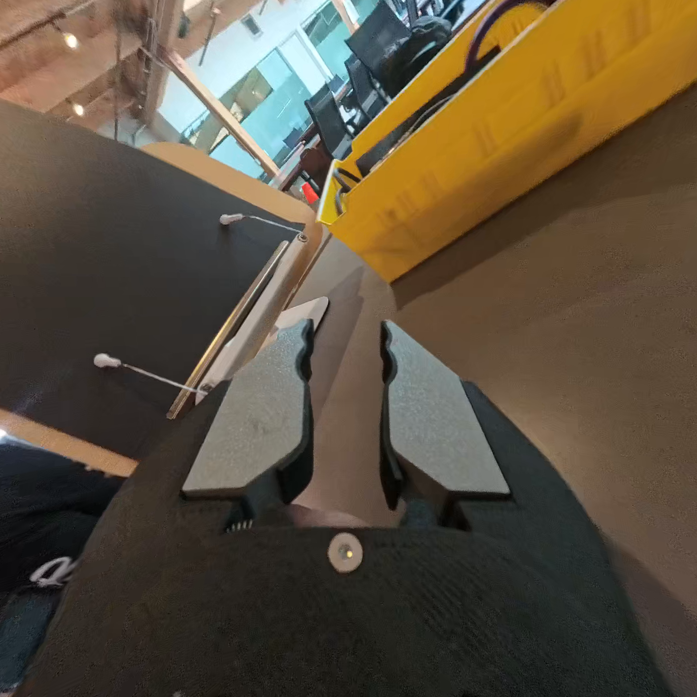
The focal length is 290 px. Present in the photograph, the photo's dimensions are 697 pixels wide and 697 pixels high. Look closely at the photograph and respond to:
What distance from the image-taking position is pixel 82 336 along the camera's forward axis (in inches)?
9.53

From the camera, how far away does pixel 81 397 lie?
225 millimetres

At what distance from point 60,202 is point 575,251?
453 mm

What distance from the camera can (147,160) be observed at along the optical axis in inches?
13.24

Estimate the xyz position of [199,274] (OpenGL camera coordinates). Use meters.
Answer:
(-0.149, 0.074, -0.292)

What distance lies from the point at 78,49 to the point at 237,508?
6.500m

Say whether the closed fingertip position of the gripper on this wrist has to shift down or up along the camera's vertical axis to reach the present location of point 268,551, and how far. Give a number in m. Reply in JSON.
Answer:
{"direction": "down", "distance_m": 0.050}

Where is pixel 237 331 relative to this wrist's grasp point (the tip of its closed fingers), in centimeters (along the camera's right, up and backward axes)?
(-10.3, 0.1, -12.0)

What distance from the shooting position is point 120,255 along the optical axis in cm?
28.0

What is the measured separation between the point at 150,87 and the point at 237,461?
739.2 centimetres

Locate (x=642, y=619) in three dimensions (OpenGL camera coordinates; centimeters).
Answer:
(9.4, -8.7, -9.4)

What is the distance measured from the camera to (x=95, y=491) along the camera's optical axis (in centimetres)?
104.4

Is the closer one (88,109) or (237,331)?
(237,331)

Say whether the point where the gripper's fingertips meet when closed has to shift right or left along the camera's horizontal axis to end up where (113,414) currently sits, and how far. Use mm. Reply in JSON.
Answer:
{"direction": "left", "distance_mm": 181}

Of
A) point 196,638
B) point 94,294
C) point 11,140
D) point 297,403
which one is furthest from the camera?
point 11,140

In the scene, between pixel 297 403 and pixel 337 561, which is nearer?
pixel 337 561

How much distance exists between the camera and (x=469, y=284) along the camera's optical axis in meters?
0.240

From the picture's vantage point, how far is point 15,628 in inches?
11.20

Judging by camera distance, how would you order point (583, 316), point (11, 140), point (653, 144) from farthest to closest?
point (11, 140) → point (653, 144) → point (583, 316)

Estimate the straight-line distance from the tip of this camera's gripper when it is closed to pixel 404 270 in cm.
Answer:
18.1

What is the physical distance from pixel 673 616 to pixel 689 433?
0.061 m

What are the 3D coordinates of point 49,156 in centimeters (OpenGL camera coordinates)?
(-32.1, 20.6, -31.4)

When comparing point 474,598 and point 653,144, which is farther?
point 653,144

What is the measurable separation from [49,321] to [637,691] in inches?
14.03

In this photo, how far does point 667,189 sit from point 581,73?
95 millimetres

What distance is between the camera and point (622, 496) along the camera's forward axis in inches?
4.44

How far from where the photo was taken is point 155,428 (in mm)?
229
